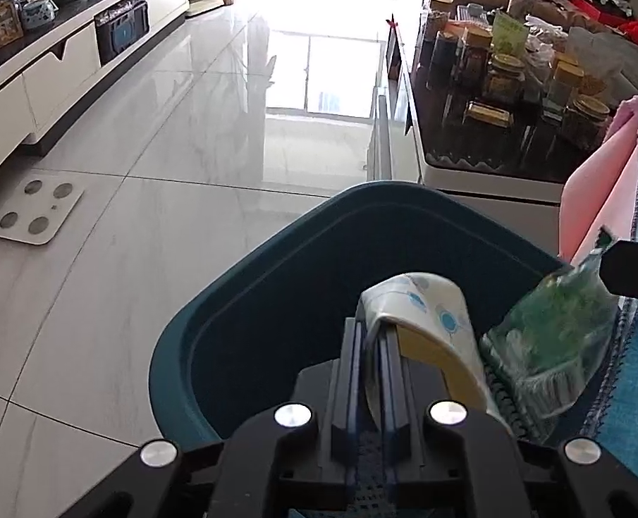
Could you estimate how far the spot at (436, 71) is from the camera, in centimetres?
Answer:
The camera is separated from the spot at (436, 71) by 103.0 centimetres.
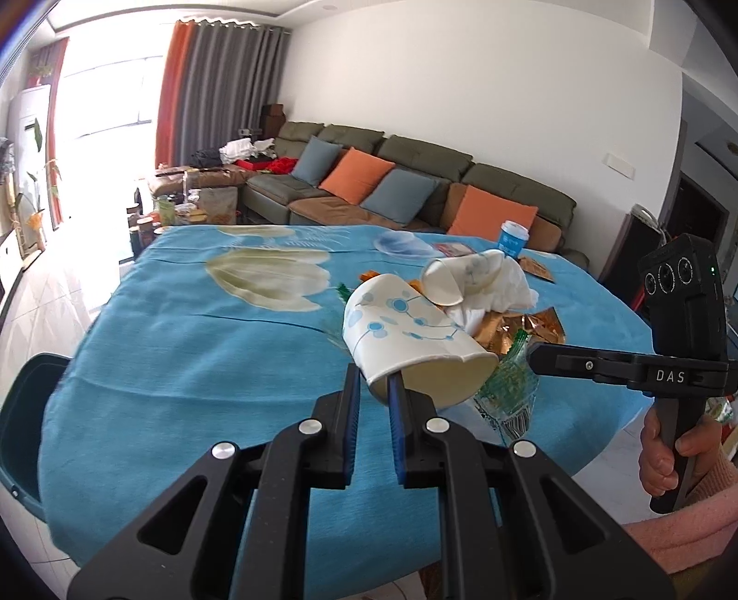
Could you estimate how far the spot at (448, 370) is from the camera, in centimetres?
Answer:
The camera is separated from the spot at (448, 370) by 13.1 centimetres.
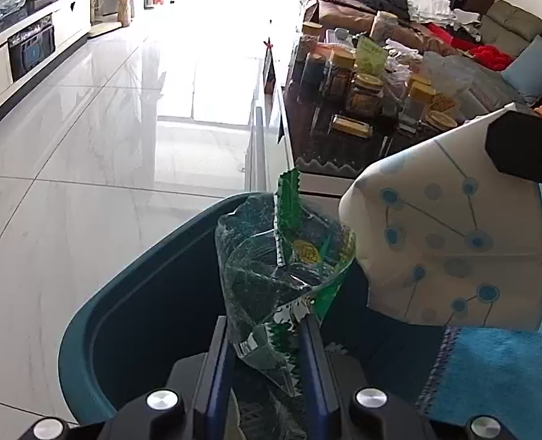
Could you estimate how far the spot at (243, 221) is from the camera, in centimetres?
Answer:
The camera is separated from the spot at (243, 221) by 12.9 centimetres.
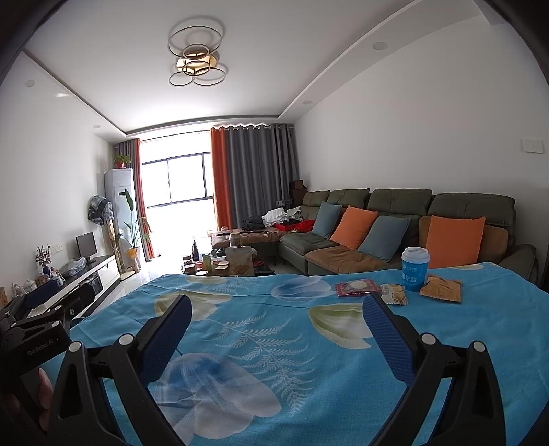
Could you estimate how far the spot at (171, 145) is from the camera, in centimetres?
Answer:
The camera is separated from the spot at (171, 145) by 341.7 centimetres.
